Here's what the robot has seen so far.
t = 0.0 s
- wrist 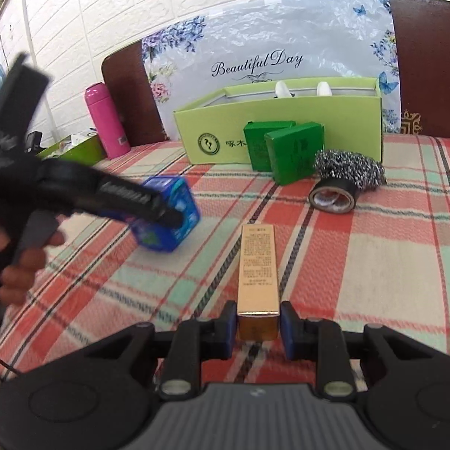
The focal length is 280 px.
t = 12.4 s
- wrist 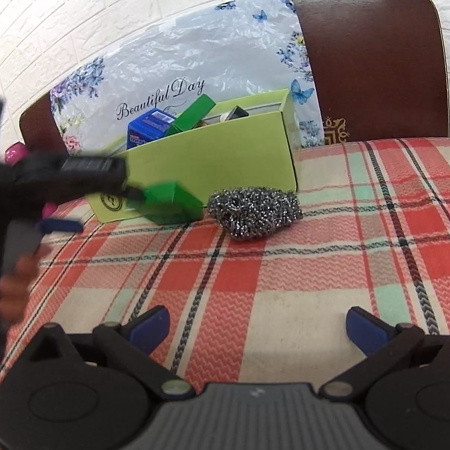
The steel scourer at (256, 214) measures 43 mm across.
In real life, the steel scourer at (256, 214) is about 75 mm long.
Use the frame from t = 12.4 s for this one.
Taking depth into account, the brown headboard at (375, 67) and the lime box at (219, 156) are 264 mm apart.
